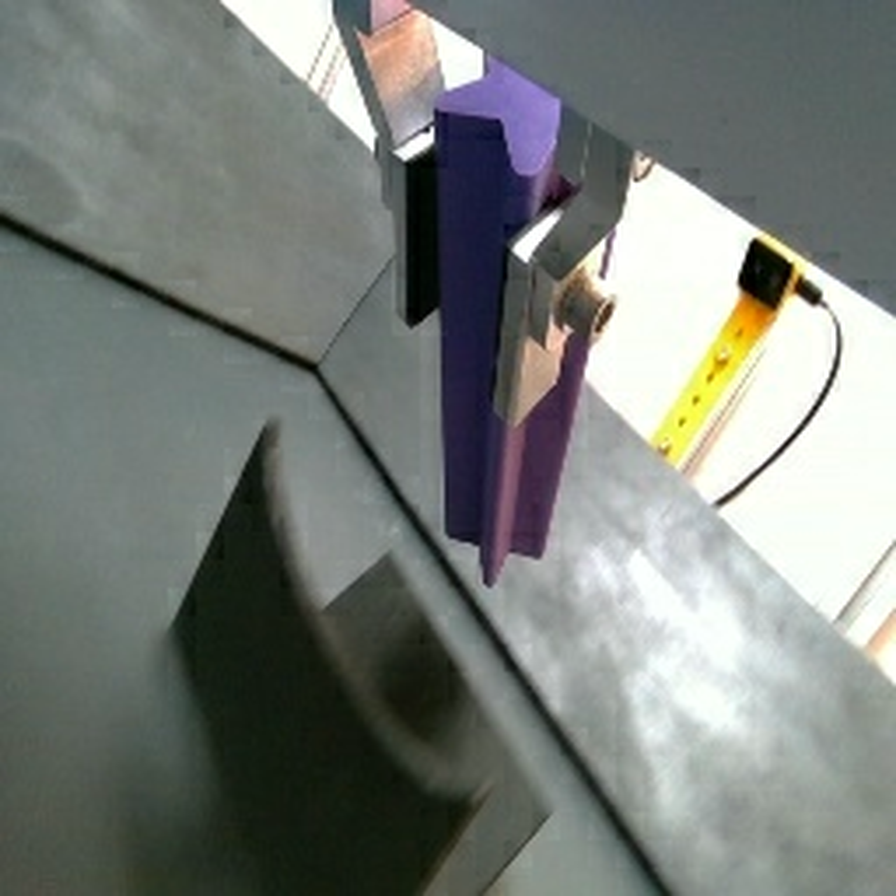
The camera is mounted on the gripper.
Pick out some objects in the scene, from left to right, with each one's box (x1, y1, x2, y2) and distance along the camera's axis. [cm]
gray curved block: [175, 427, 483, 896]; 15.7 cm
yellow metal bracket: [651, 234, 805, 469]; 47.3 cm

